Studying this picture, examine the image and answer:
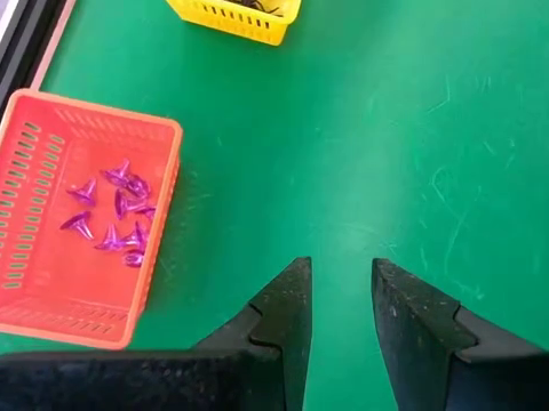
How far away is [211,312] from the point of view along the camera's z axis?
11.66 inches

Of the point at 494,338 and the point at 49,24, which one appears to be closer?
the point at 494,338

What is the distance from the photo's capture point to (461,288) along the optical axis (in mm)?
301

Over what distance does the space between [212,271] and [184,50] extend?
0.19m

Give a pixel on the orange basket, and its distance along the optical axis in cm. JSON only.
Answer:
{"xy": [8, 263], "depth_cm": 27.7}

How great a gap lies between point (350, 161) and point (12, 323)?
0.26m

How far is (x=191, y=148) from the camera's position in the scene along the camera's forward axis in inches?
12.46

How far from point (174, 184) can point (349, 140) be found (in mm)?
152

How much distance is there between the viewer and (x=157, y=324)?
0.29m

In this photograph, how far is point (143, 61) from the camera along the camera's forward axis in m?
0.33

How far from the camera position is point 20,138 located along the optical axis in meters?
0.27

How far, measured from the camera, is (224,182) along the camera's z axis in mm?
313

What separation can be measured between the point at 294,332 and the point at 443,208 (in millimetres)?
285

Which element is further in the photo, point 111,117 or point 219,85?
point 219,85

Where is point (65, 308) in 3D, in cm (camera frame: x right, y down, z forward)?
(-14.8, 7.4, 27.7)

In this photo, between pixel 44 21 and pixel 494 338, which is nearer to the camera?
pixel 494 338

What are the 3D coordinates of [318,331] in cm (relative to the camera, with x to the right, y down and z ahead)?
(3.6, 10.2, 29.5)

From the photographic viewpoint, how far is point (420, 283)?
8.4 centimetres
